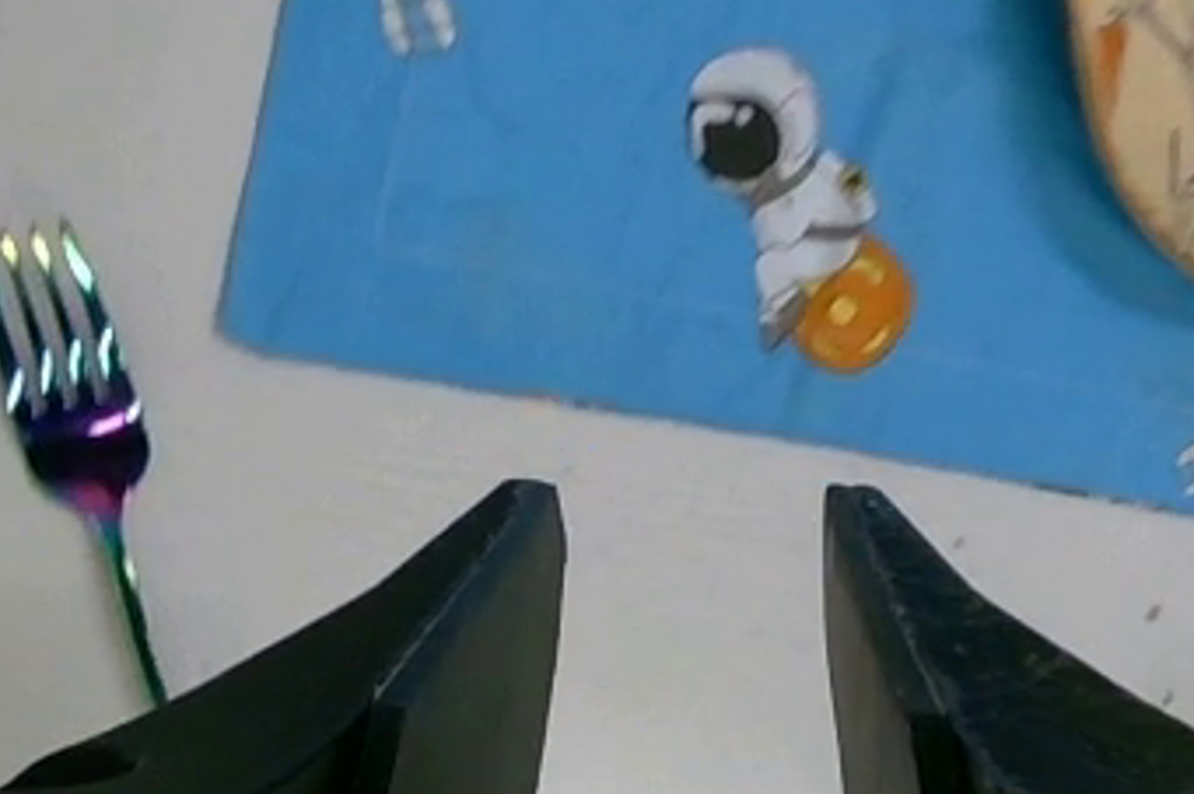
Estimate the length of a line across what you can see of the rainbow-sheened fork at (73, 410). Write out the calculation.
Physical size ≈ 8.5 cm
Edge pixels: (15, 236), (146, 628)
Size in pixels = √((146 - 15)² + (628 - 236)²) = 413 px
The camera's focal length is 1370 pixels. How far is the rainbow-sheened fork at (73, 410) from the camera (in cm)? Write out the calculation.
Distance = focal length · physical size / size in pixels = 1370 · 8.5 / 413 = 28.2 cm
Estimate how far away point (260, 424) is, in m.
0.293
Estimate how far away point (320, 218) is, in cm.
29.4
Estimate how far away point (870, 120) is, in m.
0.345
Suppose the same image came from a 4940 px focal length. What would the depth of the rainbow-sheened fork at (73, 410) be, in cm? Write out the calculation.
Distance = focal length · physical size / size in pixels = 4940 · 8.5 / 413 = 101.7 cm
